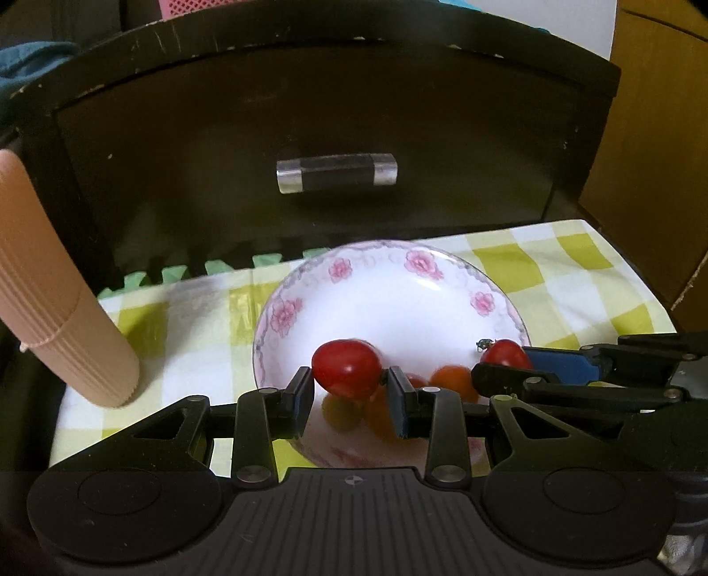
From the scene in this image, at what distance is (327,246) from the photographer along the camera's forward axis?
30.5 centimetres

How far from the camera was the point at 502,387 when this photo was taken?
15.0 centimetres

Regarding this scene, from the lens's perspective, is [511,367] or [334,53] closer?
[511,367]

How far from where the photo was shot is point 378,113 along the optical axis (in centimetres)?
21.8

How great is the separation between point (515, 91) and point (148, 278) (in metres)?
0.37

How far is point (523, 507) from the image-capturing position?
4.6 centimetres

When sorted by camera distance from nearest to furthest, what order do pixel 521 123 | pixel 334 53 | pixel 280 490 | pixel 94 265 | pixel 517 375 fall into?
1. pixel 280 490
2. pixel 517 375
3. pixel 334 53
4. pixel 521 123
5. pixel 94 265

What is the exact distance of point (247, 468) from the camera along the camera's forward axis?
63 mm

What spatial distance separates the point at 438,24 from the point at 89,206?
0.32 metres

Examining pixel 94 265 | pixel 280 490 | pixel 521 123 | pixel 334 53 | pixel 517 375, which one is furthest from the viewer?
pixel 94 265

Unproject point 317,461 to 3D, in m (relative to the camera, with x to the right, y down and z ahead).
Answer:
(-0.019, 0.084, 0.157)

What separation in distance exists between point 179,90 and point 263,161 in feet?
0.29

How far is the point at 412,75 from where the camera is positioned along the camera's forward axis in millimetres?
197

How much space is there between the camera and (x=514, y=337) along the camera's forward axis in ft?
0.70

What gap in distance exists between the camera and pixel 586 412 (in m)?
0.09

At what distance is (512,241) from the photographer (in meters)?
0.31

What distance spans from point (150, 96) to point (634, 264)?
3.099 ft

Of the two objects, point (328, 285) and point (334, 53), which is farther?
point (328, 285)

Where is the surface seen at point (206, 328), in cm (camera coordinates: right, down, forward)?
(-11.7, 2.3, 24.5)

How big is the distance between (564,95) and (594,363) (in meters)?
0.24

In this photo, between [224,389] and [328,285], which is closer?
[224,389]

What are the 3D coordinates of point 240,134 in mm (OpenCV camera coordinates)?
(-83, -121, 212)

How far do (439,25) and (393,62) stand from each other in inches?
1.81
